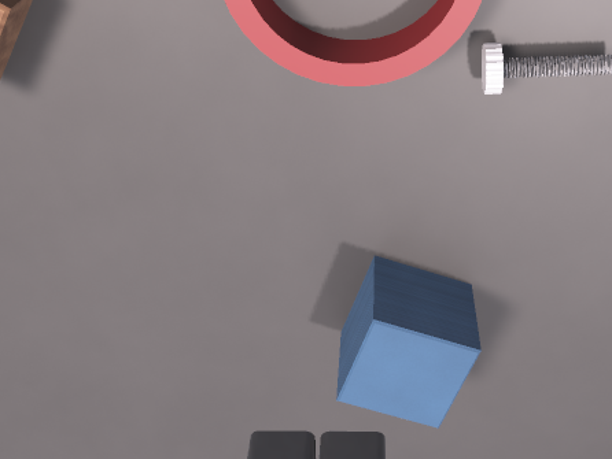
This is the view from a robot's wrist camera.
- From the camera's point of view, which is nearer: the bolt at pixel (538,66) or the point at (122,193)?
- The bolt at pixel (538,66)
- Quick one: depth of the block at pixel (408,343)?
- 0.345 meters
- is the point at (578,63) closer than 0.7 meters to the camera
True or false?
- True
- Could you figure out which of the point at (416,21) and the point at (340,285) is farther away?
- The point at (340,285)
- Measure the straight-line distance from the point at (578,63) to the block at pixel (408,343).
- 0.127 meters
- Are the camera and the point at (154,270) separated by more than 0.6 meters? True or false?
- False
